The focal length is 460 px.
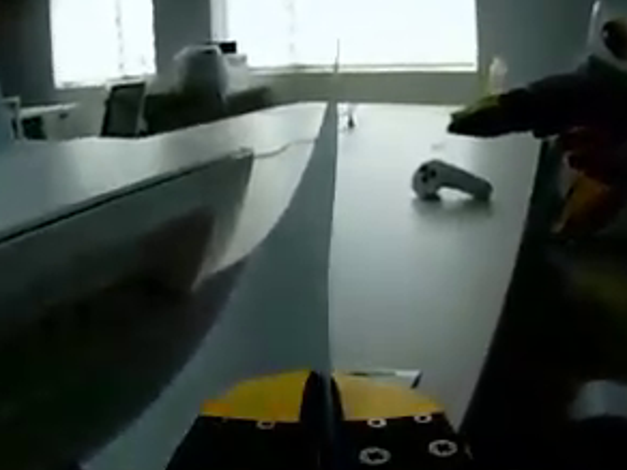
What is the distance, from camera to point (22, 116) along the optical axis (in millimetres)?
2895

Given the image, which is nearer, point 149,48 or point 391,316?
point 391,316

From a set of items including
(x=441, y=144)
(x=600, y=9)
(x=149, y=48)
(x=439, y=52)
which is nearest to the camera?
(x=600, y=9)

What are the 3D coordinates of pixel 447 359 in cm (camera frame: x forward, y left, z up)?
(32.5, -10.0, -9.6)

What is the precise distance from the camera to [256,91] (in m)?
2.69

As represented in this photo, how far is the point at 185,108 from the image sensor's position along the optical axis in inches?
100.85

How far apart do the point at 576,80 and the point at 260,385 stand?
1.066 feet

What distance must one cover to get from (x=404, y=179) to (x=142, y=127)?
7.358 ft

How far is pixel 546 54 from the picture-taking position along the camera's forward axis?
1.84 meters

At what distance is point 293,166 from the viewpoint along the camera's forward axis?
0.94 m

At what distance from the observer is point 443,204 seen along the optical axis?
65.8 centimetres

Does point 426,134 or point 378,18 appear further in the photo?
point 378,18

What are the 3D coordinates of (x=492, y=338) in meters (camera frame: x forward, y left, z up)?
(0.346, -0.145, -0.088)

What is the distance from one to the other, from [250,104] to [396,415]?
107.45 inches

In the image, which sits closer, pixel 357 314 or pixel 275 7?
pixel 357 314

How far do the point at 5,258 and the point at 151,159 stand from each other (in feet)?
0.58

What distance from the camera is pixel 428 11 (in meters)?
2.14

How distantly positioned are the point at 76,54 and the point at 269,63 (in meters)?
2.49

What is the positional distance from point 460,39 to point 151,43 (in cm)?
245.3

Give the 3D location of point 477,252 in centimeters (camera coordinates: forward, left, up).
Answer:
(49.4, -18.6, -2.3)

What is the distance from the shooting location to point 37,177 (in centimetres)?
31.2

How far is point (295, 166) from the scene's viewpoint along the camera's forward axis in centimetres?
93.4

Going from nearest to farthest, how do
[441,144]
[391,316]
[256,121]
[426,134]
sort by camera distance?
[391,316] < [441,144] < [426,134] < [256,121]
